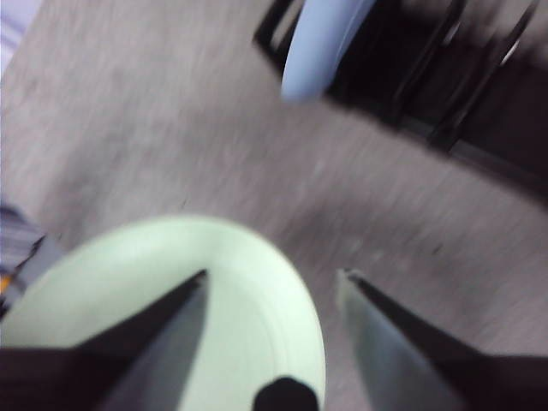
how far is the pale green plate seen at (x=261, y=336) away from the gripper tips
5.4 inches
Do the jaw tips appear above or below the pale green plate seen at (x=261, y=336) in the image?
above
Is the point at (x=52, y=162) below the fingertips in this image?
no
